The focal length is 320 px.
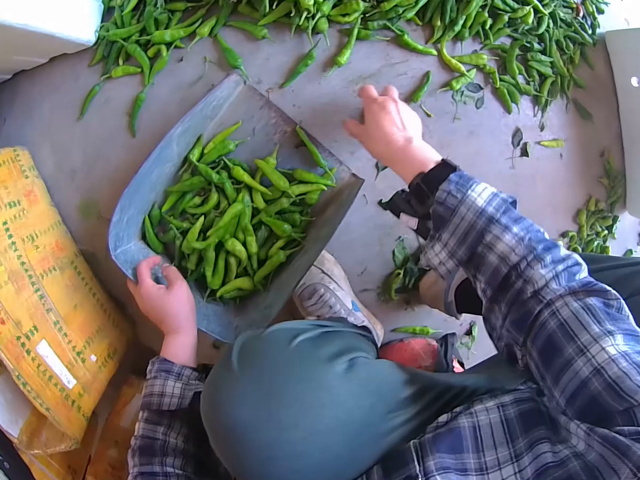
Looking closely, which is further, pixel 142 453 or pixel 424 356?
pixel 424 356

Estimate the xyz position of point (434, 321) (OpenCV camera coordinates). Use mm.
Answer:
(232, 170, 623)

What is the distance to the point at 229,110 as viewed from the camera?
0.454 m

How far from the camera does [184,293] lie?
394 millimetres

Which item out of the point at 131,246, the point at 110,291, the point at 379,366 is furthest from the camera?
the point at 110,291

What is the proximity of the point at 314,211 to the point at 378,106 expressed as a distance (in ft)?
0.703

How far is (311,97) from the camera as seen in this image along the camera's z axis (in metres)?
0.464

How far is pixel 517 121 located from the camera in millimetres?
503

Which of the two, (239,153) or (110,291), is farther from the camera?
(110,291)

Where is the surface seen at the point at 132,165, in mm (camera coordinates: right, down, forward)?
(-320, -122, 471)

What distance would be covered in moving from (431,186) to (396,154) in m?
0.059

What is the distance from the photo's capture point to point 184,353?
36.7 centimetres

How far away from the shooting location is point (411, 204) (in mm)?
369

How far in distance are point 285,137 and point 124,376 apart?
58.9cm

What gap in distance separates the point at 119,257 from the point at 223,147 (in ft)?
0.735

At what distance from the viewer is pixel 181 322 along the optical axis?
377 millimetres

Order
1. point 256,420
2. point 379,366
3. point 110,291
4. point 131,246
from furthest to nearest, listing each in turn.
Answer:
point 110,291, point 131,246, point 379,366, point 256,420

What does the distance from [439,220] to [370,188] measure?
220 mm

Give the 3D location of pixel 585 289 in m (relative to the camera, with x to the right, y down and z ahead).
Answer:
(0.215, 0.042, 0.196)

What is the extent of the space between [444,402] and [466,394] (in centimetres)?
4.3

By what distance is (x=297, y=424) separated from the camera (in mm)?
151

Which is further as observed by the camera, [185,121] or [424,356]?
[424,356]

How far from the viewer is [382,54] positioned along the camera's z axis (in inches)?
17.64
